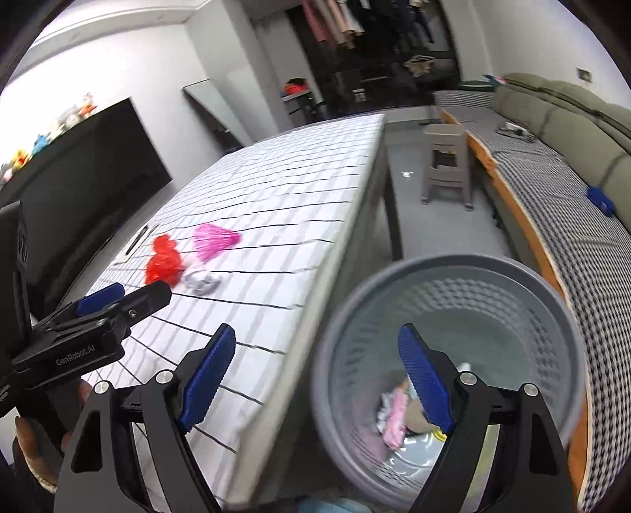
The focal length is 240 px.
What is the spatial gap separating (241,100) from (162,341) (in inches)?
98.18

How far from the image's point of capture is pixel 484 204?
1291 millimetres

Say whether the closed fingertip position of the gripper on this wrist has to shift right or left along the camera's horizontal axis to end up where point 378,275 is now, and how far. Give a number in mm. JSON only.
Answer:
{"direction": "right", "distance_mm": 65}

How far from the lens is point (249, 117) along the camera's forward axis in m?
2.043

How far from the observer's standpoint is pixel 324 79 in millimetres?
2780

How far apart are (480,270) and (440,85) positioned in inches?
142.56

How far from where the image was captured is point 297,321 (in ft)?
0.688

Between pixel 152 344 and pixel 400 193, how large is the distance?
5.890ft

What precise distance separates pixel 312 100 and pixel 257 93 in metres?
1.352

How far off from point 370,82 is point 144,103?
9.521 ft

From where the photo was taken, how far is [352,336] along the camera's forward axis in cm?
24.2

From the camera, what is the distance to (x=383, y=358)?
317 mm

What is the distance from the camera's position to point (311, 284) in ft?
0.771

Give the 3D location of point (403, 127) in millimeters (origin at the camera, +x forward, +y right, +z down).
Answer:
(2955, 1270, -2086)

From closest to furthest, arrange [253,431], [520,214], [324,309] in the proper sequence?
[253,431] < [324,309] < [520,214]

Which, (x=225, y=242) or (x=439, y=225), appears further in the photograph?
(x=439, y=225)

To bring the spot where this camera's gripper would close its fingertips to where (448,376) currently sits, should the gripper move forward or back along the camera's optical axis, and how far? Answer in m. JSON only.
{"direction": "back", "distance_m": 0.056}

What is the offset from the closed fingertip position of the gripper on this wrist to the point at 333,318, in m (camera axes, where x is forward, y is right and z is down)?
(0.109, 0.016, 0.012)

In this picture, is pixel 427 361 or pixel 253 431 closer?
pixel 427 361

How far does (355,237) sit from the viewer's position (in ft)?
1.048

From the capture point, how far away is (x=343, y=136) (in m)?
0.625

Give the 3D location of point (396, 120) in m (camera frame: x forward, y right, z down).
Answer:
(3.002, 1.204, -2.235)

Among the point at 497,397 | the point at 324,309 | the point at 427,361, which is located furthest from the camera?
the point at 324,309

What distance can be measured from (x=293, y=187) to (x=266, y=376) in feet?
1.157

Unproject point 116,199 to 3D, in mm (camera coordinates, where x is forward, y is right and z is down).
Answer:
(1122, -1297, -451)

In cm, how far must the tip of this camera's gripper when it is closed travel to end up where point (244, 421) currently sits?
9.8

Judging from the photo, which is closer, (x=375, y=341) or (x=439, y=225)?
(x=375, y=341)
